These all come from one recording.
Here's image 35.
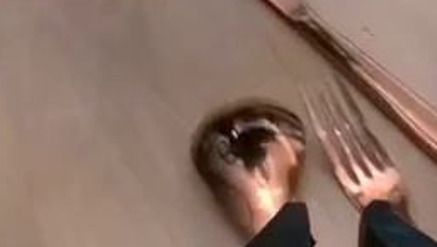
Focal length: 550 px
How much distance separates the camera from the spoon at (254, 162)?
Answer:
202 millimeters from the camera.
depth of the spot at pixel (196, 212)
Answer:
Roughly 198 millimeters from the viewpoint.
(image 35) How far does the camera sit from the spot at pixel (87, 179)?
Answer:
215 millimeters, roughly.
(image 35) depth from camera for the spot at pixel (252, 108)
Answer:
The spot at pixel (252, 108) sits about 220 millimeters away.
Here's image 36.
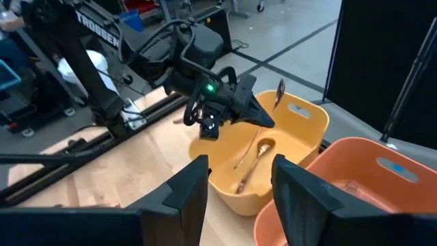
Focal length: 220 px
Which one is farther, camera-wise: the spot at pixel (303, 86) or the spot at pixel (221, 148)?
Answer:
The spot at pixel (303, 86) is further.
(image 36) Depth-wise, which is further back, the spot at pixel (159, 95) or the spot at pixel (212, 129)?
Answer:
Farther: the spot at pixel (159, 95)
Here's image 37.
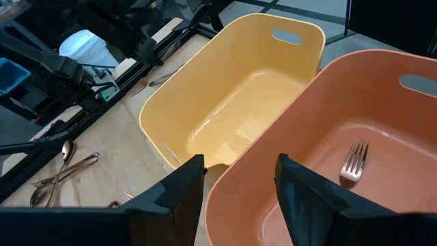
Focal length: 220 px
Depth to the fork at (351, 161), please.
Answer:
Roughly 297 millimeters.
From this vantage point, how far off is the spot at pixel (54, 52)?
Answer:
It's roughly 2329 millimeters from the lens.
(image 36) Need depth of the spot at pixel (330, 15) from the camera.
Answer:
The depth is 2931 millimeters.
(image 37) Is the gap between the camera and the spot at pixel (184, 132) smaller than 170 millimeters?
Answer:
no
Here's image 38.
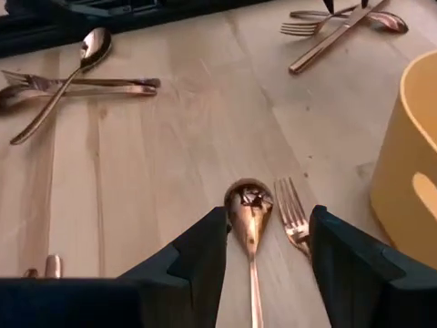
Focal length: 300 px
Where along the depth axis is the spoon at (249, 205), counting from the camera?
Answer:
Roughly 257 millimeters from the viewpoint.
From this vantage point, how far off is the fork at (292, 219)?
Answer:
249 millimeters from the camera.
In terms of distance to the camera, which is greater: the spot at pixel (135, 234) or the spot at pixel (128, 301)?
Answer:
I'd go with the spot at pixel (135, 234).
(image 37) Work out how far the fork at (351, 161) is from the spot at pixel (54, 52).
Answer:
I'd say 2932 millimeters.
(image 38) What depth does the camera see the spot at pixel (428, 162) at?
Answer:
It's roughly 141 millimeters from the lens.
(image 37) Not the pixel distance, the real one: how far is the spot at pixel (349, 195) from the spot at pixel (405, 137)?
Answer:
Roughly 296 millimeters in a straight line.
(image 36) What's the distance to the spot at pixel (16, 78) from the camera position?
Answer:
Around 2067 millimeters.
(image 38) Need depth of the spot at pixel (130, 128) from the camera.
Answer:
It's 327 millimeters away.
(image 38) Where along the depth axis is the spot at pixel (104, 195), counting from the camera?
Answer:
About 284 millimeters from the camera.
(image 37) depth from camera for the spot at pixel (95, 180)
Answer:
Maybe 491 millimeters.
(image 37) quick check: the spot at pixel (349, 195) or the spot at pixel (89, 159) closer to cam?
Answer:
The nearer one is the spot at pixel (349, 195).
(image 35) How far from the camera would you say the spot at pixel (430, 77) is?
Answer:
That's 216 millimeters.
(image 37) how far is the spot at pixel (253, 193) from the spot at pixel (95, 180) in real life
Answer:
They're about 390 millimeters apart.
